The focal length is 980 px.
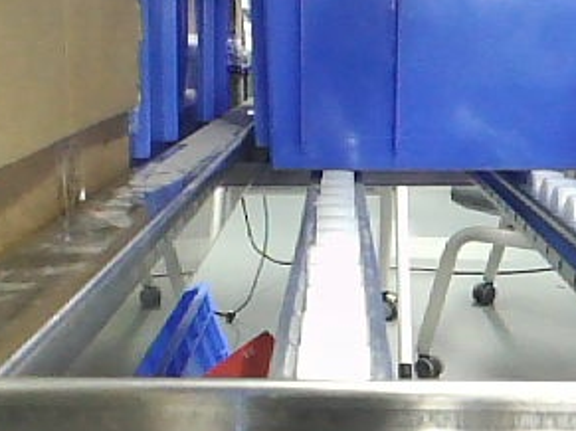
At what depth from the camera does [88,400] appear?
0.211 metres

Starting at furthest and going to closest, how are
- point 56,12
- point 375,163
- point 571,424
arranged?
point 375,163 → point 56,12 → point 571,424

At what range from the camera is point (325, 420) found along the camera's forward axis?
8.35 inches

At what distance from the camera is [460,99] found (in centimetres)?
69.1

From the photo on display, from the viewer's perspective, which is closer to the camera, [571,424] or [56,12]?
[571,424]

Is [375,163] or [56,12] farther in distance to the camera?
[375,163]

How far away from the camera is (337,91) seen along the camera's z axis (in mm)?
694

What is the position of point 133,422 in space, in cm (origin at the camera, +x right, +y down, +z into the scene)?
(-3.3, 4.5, 21.1)

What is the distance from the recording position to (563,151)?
69.4cm

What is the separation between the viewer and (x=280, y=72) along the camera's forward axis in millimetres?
693

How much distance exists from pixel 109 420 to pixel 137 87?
0.477 m

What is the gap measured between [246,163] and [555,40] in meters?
0.255

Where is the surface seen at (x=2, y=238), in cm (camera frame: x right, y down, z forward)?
(-10.6, 0.9, 37.2)

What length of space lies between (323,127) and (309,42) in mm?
60

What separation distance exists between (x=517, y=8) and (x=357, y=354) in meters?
0.435

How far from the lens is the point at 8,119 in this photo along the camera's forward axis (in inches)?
13.76

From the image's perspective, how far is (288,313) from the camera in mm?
358

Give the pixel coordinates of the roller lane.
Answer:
(343, 273)
